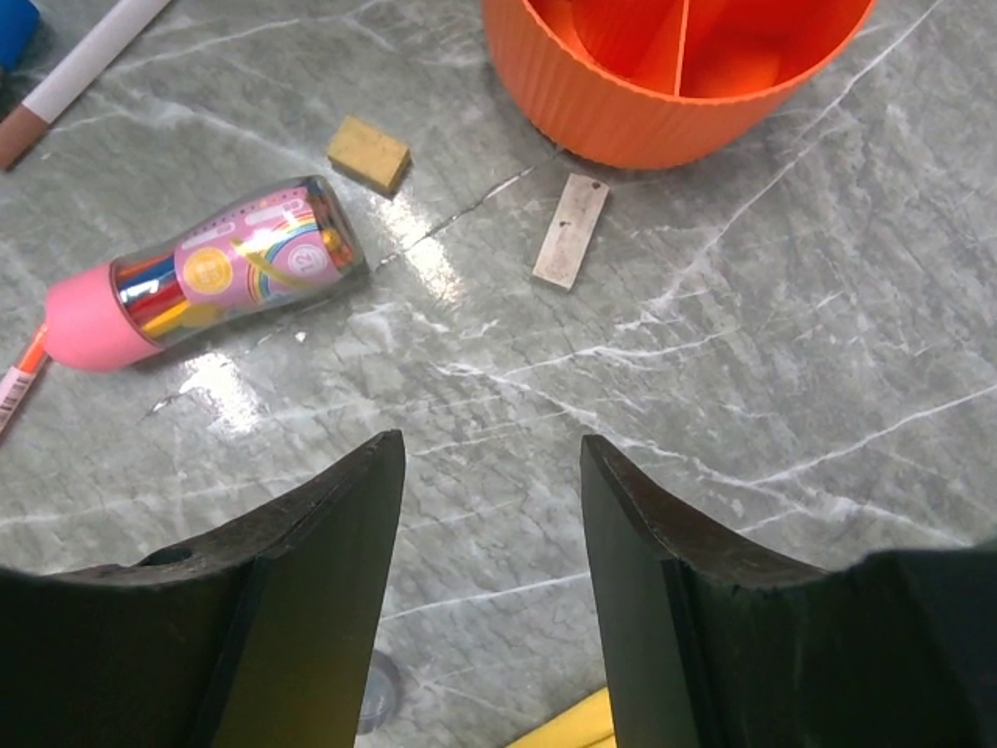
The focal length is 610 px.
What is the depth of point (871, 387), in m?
0.316
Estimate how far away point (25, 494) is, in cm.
27.7
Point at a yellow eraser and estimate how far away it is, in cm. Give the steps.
Position in the image: (362, 151)
Opposite edges: (335, 137), (402, 173)
Size in pixels = √((402 − 335)² + (173 − 137)²) = 76 px
Actual size ≈ 3.5 cm
Distance = focal length × actual size ÷ size in pixels = 610 × 3.5 ÷ 76 = 28.1 cm
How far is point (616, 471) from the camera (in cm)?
11.4
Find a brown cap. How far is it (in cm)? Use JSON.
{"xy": [28, 128], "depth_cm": 27.4}
